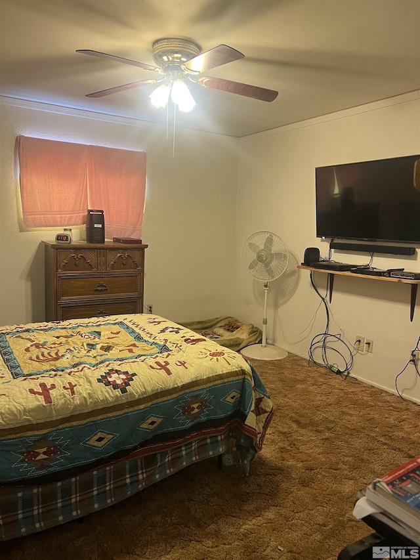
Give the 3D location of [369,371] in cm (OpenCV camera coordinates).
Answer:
(138, 80, 358)

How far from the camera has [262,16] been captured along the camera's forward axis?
6.74 feet

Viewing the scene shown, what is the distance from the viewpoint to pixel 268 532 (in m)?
1.84

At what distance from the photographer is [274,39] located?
2305 mm

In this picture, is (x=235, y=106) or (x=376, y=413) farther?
(x=235, y=106)

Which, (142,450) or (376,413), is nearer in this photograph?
(142,450)

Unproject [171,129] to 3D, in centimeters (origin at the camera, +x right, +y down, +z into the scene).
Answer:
(-42, -166, 454)

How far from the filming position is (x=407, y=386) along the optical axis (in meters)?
3.29

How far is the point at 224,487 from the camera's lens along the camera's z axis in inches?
83.5

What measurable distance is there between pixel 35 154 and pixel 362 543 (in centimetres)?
382

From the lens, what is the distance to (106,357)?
6.93 feet

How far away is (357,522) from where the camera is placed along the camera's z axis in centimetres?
192

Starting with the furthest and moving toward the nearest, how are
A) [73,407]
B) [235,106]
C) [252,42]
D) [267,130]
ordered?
1. [267,130]
2. [235,106]
3. [252,42]
4. [73,407]

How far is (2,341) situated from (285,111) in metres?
2.99

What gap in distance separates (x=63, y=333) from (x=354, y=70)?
2512mm

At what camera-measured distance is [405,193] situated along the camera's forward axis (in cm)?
314

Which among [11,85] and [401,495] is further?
[11,85]

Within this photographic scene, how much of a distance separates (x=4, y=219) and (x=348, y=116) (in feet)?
10.5

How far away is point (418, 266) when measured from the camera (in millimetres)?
3182

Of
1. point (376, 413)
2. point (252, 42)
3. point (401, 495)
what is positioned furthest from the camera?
point (376, 413)

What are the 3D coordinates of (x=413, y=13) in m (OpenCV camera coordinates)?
(0.98, -1.28, 1.98)

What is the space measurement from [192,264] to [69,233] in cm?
150

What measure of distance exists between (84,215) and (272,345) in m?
2.40
